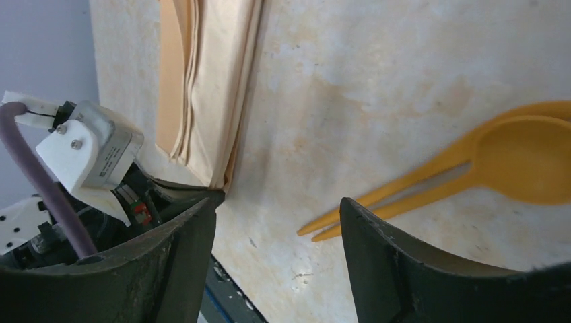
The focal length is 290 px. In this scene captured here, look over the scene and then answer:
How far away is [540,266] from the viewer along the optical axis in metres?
0.133

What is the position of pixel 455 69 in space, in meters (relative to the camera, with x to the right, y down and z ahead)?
(0.084, -0.047, 0.143)

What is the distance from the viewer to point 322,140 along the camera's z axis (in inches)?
8.37

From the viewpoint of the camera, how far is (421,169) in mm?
163

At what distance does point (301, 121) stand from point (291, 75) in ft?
0.118

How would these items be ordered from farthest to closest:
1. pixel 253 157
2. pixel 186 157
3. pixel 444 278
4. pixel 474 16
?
1. pixel 186 157
2. pixel 253 157
3. pixel 474 16
4. pixel 444 278

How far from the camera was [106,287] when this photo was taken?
0.056 metres

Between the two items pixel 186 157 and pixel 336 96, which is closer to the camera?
pixel 336 96

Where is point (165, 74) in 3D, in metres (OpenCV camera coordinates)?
(-0.156, -0.116, 0.376)

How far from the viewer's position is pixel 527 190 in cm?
12.5

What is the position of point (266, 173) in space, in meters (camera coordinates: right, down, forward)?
(-0.017, 0.009, 0.267)

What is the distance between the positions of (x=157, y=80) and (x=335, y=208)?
32.0cm

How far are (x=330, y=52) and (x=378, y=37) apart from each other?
35mm

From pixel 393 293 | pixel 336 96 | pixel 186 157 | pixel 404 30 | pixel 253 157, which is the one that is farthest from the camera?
pixel 186 157

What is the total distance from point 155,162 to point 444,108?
0.436 metres

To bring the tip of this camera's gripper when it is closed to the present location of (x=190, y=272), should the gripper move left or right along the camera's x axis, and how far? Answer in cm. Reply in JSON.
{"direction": "left", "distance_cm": 3.1}

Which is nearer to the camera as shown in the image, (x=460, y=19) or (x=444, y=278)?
(x=444, y=278)

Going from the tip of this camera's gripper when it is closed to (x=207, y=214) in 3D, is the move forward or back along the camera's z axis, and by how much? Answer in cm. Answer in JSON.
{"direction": "back", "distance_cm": 1.9}

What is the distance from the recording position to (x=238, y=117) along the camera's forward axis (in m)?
0.282

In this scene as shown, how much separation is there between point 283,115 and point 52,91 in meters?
0.651

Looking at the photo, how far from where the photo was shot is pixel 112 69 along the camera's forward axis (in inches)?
21.00

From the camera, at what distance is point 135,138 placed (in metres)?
0.182

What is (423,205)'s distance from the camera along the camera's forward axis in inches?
6.49

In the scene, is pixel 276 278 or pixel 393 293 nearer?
pixel 393 293

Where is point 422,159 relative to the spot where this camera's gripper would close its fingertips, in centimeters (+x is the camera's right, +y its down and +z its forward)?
(8.1, -2.3, 1.4)

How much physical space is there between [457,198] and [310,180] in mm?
104

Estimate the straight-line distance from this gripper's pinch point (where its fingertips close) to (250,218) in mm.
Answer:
158
